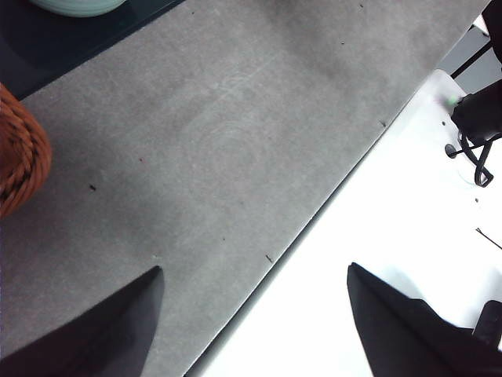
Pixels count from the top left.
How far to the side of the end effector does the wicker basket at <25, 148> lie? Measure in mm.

left by 136 mm

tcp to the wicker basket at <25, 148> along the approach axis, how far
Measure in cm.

9.9 cm

